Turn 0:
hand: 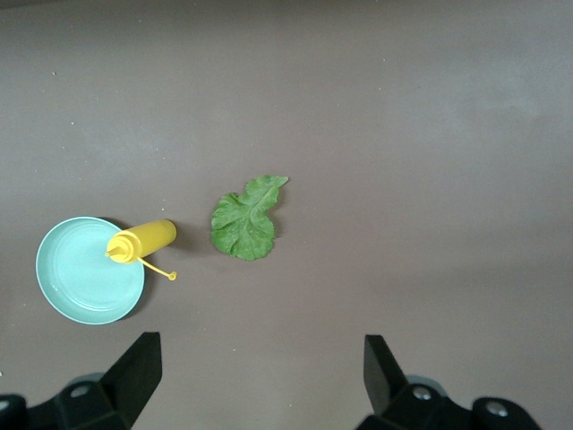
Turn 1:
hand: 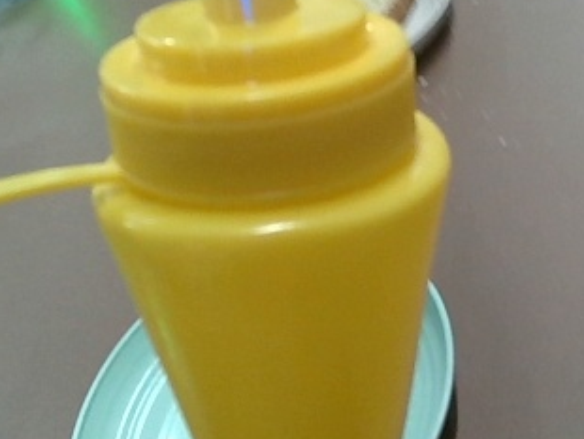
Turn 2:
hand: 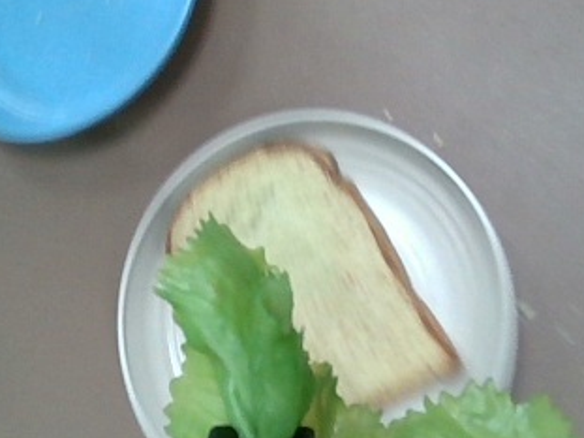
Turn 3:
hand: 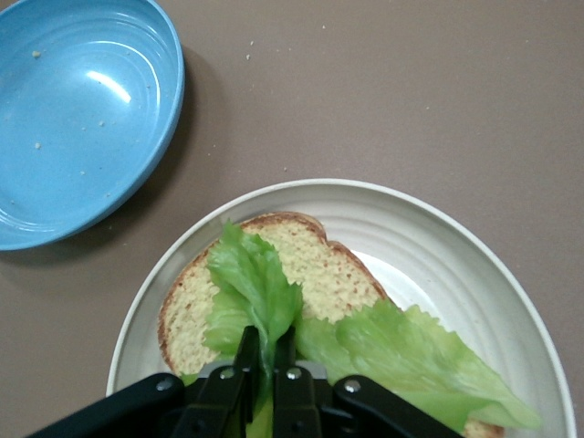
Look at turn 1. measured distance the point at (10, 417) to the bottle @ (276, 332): 41 centimeters
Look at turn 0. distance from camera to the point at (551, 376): 61 centimeters
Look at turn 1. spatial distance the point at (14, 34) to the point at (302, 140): 92 centimeters
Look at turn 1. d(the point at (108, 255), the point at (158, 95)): 45 centimeters
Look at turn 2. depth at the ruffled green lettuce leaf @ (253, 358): 17 centimeters
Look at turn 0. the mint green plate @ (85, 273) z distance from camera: 63 centimeters
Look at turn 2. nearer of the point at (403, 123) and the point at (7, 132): the point at (403, 123)
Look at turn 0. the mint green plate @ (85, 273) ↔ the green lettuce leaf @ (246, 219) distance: 32 centimeters
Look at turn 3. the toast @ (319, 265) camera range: 17 centimeters
